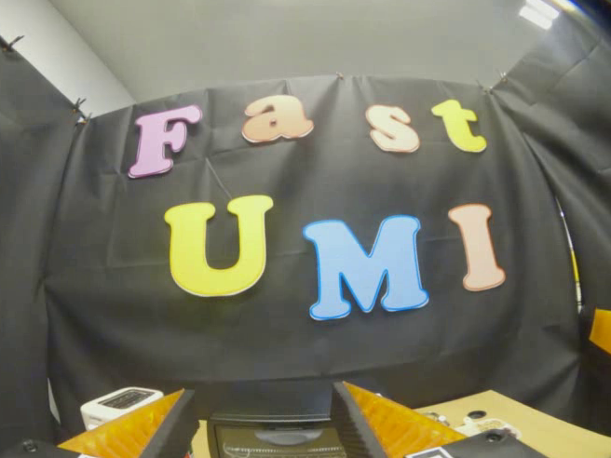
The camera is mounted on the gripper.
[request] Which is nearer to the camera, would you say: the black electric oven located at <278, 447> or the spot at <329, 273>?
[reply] black electric oven located at <278, 447>
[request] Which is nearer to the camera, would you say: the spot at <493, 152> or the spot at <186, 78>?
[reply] spot at <493, 152>
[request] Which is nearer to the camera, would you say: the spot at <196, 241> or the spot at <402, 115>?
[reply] spot at <196, 241>
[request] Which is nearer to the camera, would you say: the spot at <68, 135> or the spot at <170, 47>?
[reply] spot at <68, 135>
